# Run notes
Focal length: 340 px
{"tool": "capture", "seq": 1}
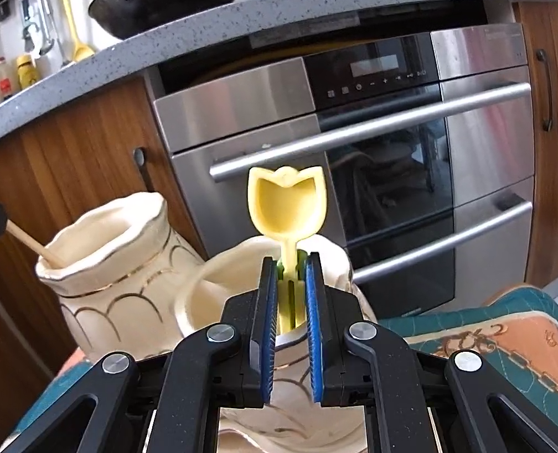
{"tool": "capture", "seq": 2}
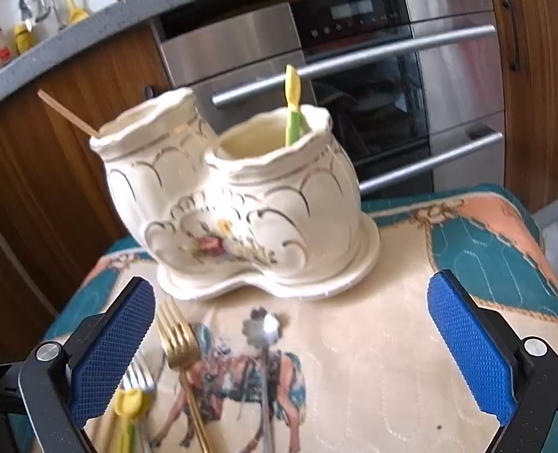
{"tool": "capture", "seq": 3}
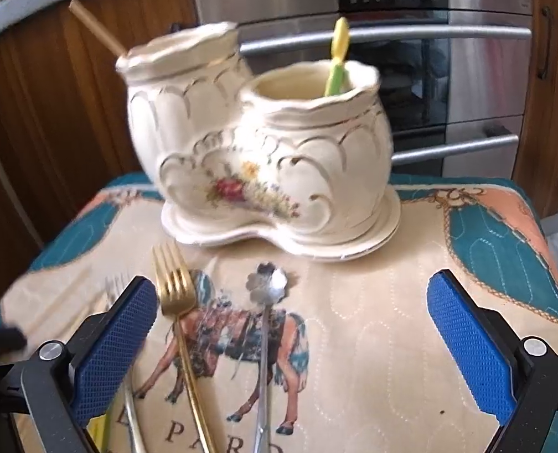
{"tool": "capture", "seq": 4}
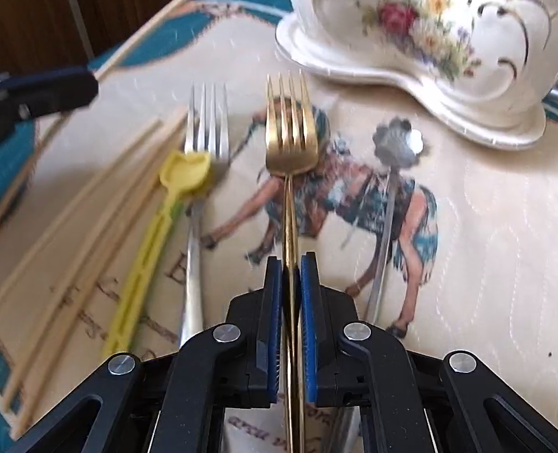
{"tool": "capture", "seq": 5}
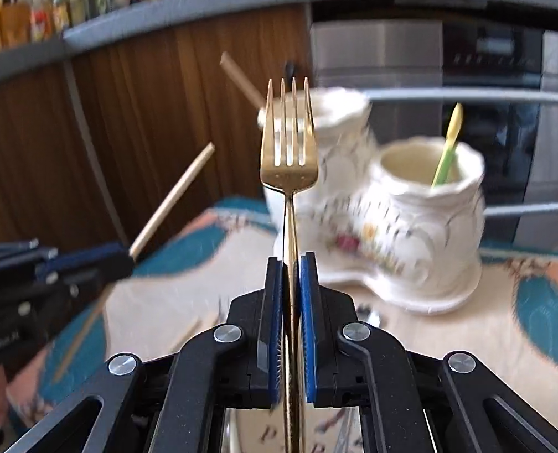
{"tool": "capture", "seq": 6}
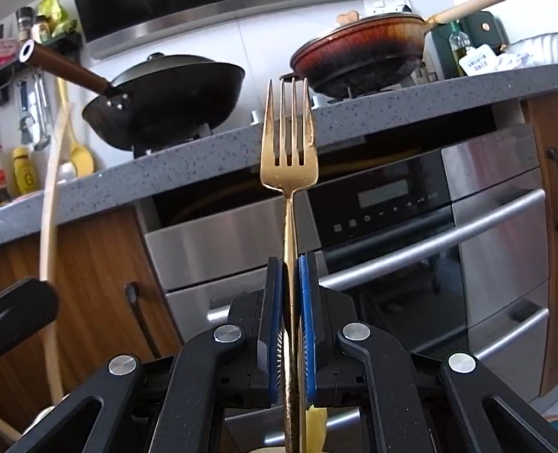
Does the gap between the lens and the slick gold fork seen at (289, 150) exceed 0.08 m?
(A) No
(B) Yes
B
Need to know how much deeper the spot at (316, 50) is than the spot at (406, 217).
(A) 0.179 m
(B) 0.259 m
A
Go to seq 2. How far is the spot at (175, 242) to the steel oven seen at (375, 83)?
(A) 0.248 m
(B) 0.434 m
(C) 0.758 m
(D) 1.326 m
B
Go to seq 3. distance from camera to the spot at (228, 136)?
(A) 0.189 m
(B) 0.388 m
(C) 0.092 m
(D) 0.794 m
A
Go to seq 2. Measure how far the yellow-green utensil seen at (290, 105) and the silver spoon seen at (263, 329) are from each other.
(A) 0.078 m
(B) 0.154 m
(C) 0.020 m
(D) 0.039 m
B
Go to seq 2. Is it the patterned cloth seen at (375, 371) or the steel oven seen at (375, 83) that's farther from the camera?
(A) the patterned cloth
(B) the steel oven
B
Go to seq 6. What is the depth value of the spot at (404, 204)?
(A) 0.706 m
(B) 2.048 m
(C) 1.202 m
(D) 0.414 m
D
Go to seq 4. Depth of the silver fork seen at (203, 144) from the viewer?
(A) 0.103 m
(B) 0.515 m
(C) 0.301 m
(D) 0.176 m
D
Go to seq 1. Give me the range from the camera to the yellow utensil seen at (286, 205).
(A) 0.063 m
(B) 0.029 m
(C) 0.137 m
C
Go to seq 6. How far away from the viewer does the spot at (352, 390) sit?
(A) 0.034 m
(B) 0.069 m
B
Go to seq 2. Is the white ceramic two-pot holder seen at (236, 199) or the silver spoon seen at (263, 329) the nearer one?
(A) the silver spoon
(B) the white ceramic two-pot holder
B
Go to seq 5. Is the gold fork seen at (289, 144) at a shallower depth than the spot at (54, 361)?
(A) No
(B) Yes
B
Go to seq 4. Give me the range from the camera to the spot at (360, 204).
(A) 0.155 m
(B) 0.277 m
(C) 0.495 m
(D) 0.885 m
A
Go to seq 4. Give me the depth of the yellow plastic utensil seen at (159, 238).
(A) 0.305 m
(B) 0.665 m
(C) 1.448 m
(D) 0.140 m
D
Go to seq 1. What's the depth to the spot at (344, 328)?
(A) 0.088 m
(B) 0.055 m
A
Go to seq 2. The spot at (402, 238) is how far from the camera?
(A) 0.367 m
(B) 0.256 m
B
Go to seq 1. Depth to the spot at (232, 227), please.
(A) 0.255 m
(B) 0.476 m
B
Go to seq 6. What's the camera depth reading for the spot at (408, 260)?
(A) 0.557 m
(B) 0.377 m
B
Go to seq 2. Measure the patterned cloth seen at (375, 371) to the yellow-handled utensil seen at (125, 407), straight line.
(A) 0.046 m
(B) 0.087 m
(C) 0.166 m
C
